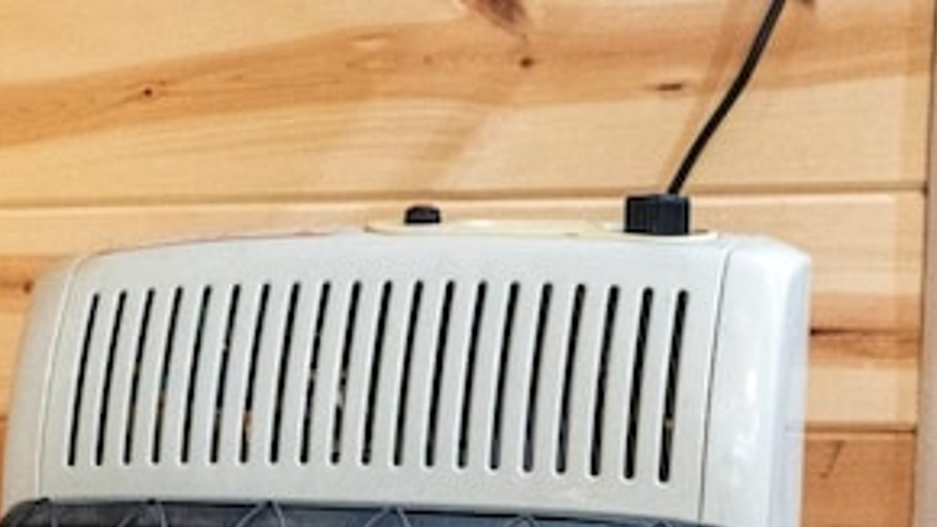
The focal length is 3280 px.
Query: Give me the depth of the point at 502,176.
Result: 230.3 centimeters
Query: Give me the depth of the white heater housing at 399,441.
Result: 200.8 centimeters
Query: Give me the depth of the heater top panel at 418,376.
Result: 200.8 centimeters
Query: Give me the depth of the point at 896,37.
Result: 220.8 centimeters
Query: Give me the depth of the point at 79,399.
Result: 209.9 centimeters
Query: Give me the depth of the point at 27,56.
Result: 239.2 centimeters
